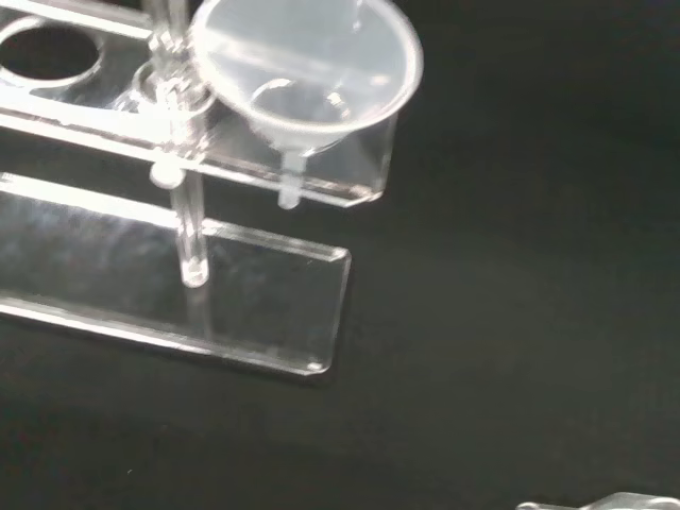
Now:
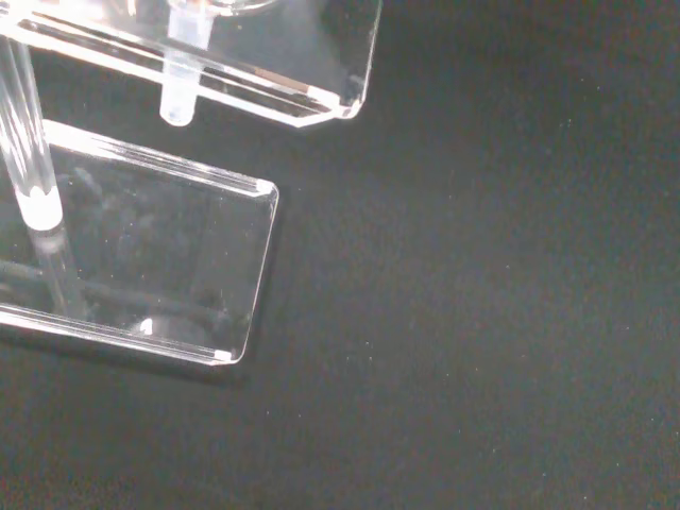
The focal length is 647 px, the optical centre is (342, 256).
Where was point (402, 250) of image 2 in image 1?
[441, 293]
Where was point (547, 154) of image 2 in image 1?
[555, 218]
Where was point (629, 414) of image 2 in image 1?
[627, 412]
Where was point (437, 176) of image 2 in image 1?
[466, 239]
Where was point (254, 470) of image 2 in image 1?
[339, 444]
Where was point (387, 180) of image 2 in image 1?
[428, 243]
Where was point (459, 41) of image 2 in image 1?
[481, 140]
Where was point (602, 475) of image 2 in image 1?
[605, 456]
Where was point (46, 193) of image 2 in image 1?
[198, 263]
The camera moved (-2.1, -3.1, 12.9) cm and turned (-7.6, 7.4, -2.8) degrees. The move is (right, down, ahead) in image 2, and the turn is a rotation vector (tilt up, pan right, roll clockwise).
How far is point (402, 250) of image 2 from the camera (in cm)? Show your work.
Same point in image 1: (441, 293)
Lens distortion: small
Without the rotation = (441, 293) rotated by (7.6, -7.4, 2.8) degrees = (357, 210)
Disparity in x = 357 − 402 = -45 px
Pixels from centre = 357 − 342 = 15 px
Depth = (focal length × move right − pixels from centre × move ahead) / disparity = (647 × (-2.1) − 15 × 12.9) / (-45) = (-1358.7 − 193.5) / (-45) = -1552.2 / (-45) = 34.5 cm
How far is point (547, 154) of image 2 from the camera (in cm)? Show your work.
Same point in image 1: (555, 218)
Lens distortion: small
Without the rotation = (555, 218) rotated by (7.6, -7.4, 2.8) degrees = (472, 142)
Disparity in x = 472 − 547 = -75 px
Pixels from centre = 472 − 342 = 130 px
Depth = (focal length × move right − pixels from centre × move ahead) / disparity = (647 × (-2.1) − 130 × 12.9) / (-75) = (-1358.7 − 1677) / (-75) = -3035.7 / (-75) = 40.5 cm
